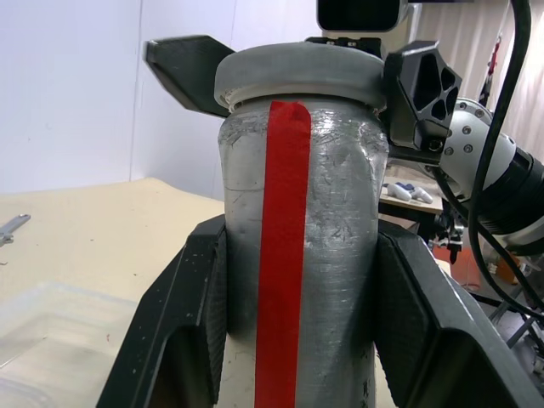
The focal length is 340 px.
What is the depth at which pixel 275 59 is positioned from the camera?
0.247 ft

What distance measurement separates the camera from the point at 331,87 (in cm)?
7.5

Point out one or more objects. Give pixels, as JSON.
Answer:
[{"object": "clear box", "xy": [52, 323]}]

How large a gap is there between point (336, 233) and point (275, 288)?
0.058ft

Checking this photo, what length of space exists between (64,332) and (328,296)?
0.928 ft

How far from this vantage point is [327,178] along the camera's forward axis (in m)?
0.073

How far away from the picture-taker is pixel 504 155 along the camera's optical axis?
22.9cm

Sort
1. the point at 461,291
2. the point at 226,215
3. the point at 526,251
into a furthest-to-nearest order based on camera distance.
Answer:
the point at 526,251 → the point at 226,215 → the point at 461,291

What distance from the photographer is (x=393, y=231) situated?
81 mm

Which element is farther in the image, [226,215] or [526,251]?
[526,251]

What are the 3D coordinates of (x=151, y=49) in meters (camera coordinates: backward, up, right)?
(-0.096, 0.045, -0.035)

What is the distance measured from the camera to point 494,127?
186 mm

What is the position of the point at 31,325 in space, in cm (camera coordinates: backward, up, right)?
(-27.2, -9.9, -19.8)

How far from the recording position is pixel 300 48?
0.075 meters

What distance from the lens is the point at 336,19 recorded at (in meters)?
0.167

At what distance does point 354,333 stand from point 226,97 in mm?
65

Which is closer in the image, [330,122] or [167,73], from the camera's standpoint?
[330,122]
